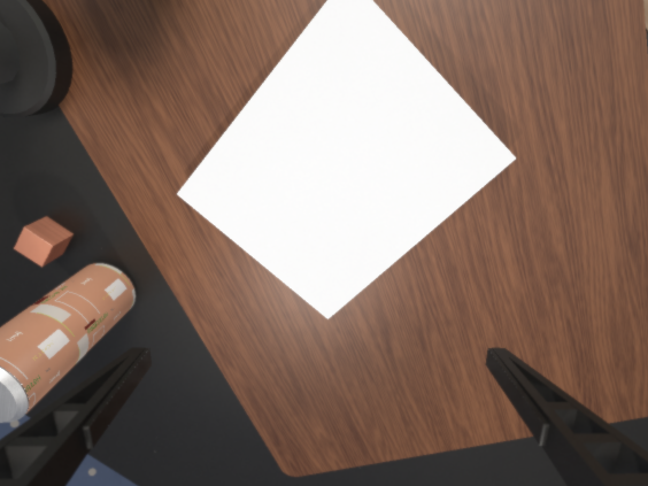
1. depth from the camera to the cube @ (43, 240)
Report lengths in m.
0.334m from the camera.
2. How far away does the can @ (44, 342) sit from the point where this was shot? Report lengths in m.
Around 0.277m.
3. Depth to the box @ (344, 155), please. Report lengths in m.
About 0.278m.
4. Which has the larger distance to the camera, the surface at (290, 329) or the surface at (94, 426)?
The surface at (290, 329) is deeper.
